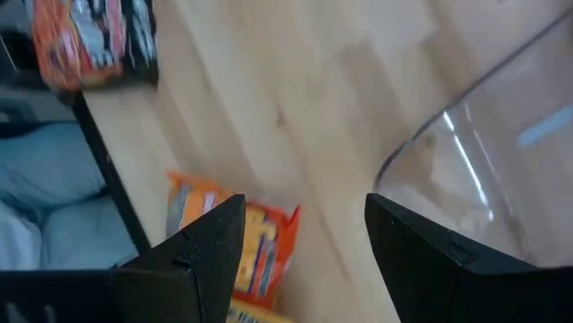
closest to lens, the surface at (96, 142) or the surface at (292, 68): The surface at (292, 68).
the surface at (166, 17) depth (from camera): 26.4 centimetres.
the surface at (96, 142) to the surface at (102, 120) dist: 2.4 centimetres.
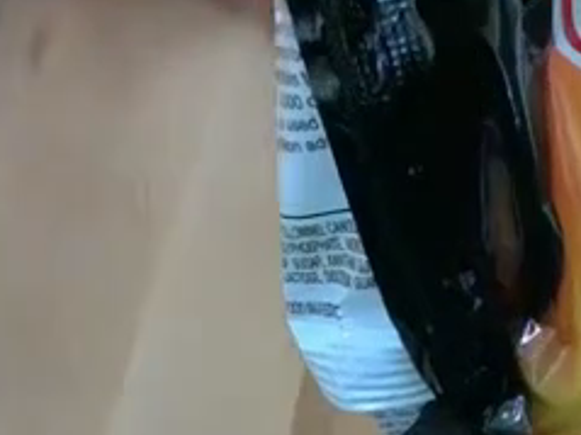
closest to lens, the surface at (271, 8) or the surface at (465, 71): The surface at (465, 71).
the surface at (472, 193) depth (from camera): 8.6 centimetres.
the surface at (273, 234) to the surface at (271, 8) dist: 7.2 centimetres.
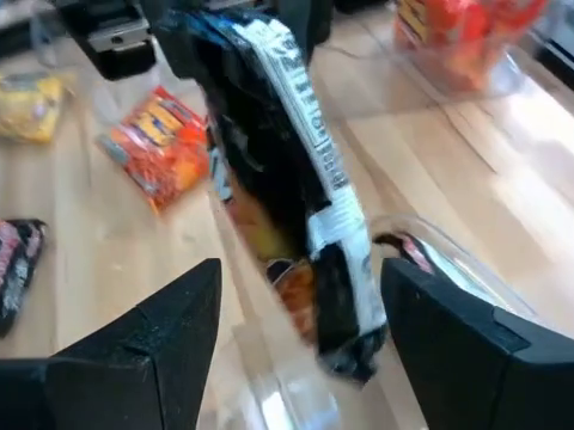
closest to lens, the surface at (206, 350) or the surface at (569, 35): The surface at (206, 350).
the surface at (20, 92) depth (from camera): 51.1 centimetres.
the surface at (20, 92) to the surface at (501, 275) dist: 60.8 centimetres.
